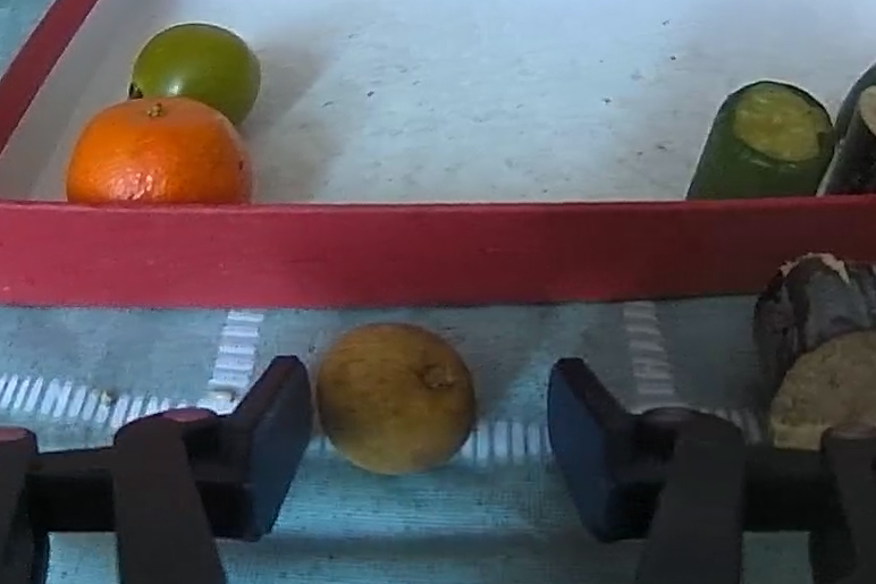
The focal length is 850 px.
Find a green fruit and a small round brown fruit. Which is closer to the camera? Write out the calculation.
Green fruit: at (204, 61), depth ≈ 22.3 cm
Small round brown fruit: at (394, 395), depth ≈ 14.6 cm
Comparison: 14.6 < 22.3
Closer to the camera: small round brown fruit
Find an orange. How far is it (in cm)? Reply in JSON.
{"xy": [167, 149], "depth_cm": 17.9}
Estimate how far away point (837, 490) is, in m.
0.08
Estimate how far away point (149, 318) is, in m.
0.19
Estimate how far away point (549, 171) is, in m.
0.23
